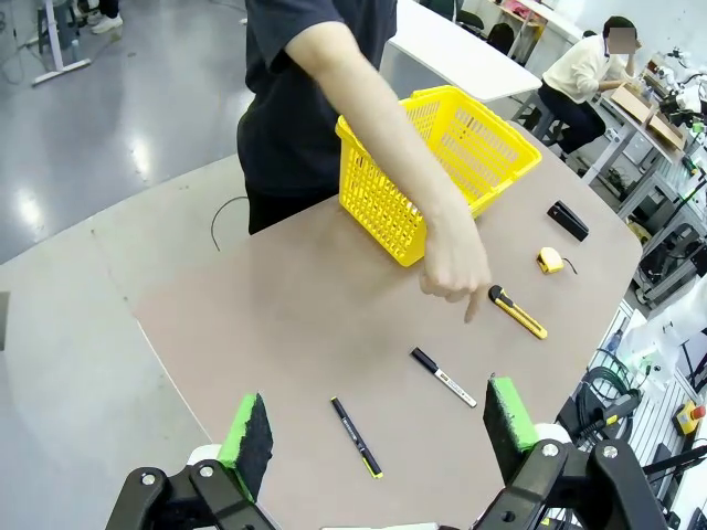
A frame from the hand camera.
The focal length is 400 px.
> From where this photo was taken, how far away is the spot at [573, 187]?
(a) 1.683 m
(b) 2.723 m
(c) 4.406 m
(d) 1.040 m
(d) 1.040 m
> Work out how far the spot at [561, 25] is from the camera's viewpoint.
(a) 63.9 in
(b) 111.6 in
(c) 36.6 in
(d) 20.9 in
(b) 111.6 in
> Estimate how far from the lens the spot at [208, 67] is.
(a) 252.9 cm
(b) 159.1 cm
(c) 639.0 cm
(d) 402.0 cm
(a) 252.9 cm
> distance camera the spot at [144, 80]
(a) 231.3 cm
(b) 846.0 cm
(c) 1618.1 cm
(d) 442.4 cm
(a) 231.3 cm
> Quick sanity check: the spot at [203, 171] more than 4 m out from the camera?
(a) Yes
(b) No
(b) No
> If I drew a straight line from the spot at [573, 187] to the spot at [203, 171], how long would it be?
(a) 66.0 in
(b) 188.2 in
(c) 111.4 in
(a) 66.0 in
